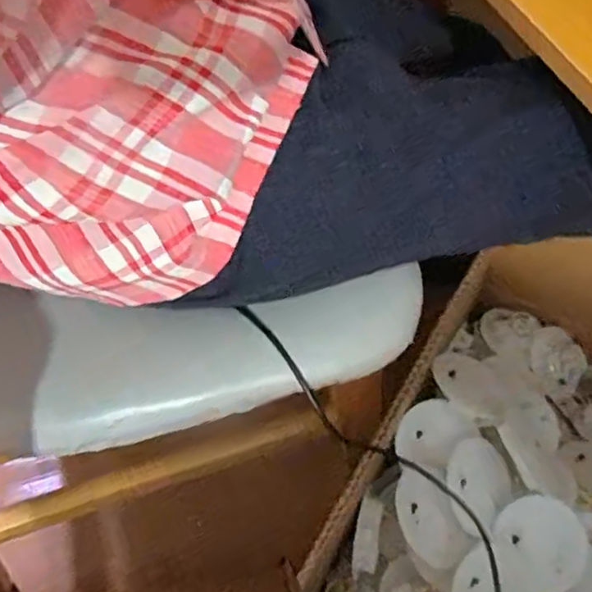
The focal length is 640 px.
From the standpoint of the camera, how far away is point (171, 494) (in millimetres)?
683

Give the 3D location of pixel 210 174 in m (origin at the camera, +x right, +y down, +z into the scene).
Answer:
(-0.044, -0.063, 0.320)

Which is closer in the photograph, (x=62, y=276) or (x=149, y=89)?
(x=149, y=89)

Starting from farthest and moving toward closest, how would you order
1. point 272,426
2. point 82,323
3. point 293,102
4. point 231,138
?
point 272,426
point 82,323
point 293,102
point 231,138

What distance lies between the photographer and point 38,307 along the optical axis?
414mm

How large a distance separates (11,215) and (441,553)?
0.35 meters

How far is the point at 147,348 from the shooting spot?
0.41m

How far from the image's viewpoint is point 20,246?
0.34 meters

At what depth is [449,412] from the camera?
0.50 metres

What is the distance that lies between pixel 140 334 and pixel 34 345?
0.224 ft

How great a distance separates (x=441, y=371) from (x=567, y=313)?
0.637ft

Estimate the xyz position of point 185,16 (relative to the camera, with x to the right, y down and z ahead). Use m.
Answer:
(-0.053, -0.134, 0.293)

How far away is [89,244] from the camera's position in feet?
1.09

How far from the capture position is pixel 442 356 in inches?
20.98

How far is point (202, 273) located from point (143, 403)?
0.10 metres

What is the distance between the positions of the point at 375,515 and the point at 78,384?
238mm

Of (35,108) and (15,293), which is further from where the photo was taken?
(15,293)

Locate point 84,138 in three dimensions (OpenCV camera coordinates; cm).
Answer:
(-9.8, -7.3, 28.5)

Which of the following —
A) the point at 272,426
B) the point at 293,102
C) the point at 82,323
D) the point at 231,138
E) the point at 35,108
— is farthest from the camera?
the point at 272,426

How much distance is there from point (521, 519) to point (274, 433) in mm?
237

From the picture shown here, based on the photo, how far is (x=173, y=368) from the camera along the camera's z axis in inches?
15.85

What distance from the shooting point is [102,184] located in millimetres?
291

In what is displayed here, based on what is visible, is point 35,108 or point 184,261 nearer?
point 35,108
